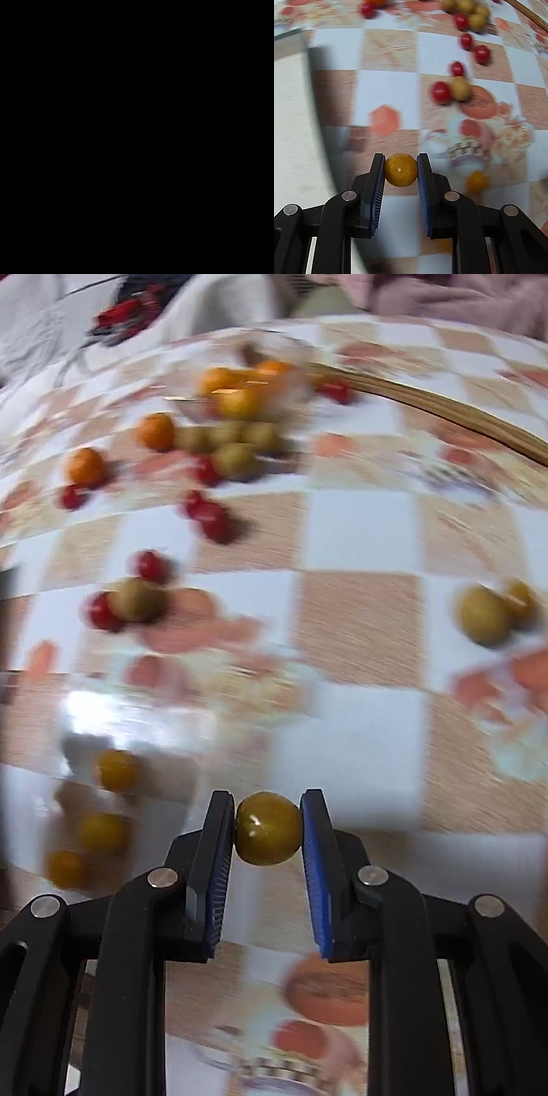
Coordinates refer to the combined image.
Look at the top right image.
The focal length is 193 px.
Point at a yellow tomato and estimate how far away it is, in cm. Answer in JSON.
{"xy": [400, 174], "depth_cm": 10.8}
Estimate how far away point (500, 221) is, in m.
0.061
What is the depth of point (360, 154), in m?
0.174
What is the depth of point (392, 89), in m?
0.200
